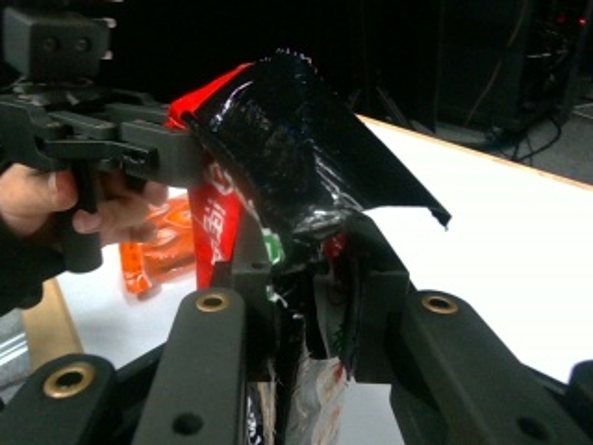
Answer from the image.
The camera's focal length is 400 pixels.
depth to the surface at x=297, y=241: 6.9 centimeters.
distance from camera to the surface at x=484, y=80: 148.2 centimeters.
the surface at x=88, y=299 depth from viewpoint: 42.6 centimeters.
the surface at x=475, y=355 to the surface at x=88, y=299 dist: 45.0 centimeters.
range the surface at x=297, y=241 to the surface at x=573, y=71: 168.9 centimeters.
depth margin the surface at x=573, y=71 over the surface at x=180, y=416: 135.5 centimeters.
distance camera to the surface at x=475, y=355: 6.1 centimeters.
